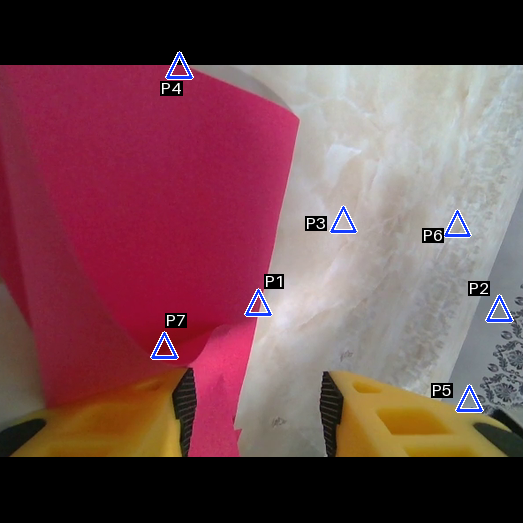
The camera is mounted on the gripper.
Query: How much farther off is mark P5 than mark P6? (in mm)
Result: 327 mm
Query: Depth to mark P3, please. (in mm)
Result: 133 mm
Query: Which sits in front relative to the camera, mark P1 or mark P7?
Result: mark P7
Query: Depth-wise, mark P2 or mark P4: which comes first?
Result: mark P4
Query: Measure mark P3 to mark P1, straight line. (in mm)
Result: 50 mm
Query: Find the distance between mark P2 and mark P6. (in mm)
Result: 396 mm
